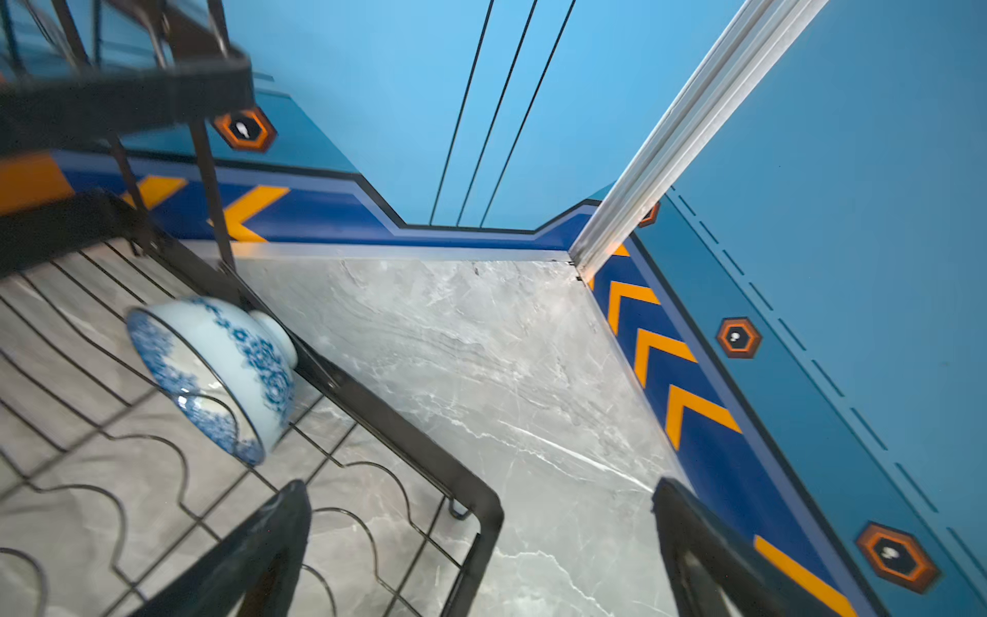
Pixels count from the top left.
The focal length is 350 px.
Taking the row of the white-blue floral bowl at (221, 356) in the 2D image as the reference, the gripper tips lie below it.
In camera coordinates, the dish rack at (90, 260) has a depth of 29.9 centimeters.
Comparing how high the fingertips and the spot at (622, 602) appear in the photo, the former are higher.
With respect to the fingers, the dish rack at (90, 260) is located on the left.
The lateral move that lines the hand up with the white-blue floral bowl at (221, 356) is 14.3 centimeters left.
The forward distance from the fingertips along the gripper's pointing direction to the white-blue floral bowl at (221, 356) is 9.9 centimeters.
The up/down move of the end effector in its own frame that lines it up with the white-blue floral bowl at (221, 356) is 2.7 centimeters down.
